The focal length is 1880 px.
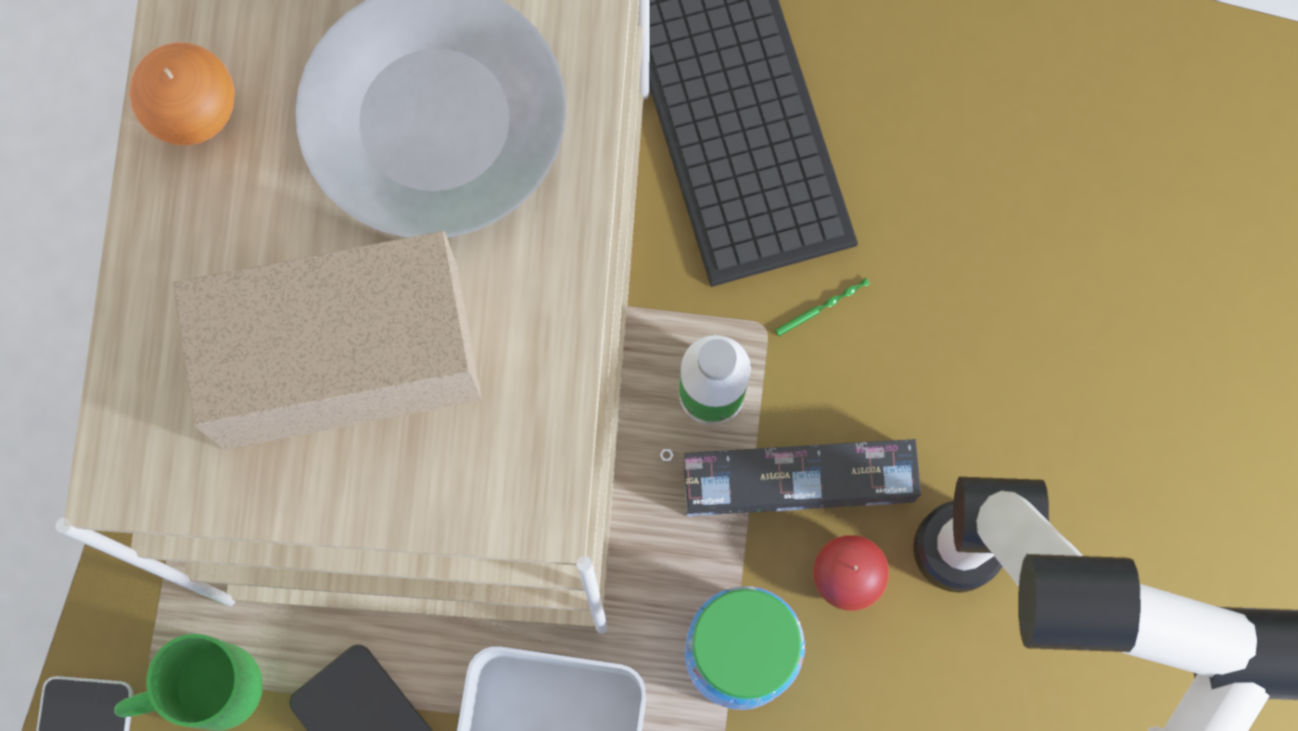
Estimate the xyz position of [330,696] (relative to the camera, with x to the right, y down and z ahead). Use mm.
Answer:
(-256, 266, 1515)

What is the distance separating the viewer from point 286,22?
3.834 ft

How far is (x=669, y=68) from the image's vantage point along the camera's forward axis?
5.329 feet

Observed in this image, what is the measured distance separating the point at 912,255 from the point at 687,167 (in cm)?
20.6

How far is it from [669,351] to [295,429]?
544mm

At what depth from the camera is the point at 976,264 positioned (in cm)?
160.4

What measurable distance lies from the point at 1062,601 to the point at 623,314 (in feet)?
1.950

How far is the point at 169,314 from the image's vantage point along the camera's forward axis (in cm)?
112.8

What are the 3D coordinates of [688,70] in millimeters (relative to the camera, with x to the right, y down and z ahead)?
(34, -255, 1624)

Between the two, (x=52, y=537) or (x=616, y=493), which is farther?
(x=52, y=537)

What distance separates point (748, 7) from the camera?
64.56 inches

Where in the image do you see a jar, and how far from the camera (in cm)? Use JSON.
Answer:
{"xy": [744, 647], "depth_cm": 142.1}

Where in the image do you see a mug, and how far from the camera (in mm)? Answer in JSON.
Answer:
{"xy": [198, 685], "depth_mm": 1521}

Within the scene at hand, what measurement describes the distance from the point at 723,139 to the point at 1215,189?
0.425 meters

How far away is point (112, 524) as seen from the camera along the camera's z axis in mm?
1100

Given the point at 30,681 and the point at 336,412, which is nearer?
the point at 336,412

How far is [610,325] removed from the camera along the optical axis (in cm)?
127.7

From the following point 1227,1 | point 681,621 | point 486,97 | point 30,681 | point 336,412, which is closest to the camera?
point 336,412

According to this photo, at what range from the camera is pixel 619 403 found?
1576 millimetres
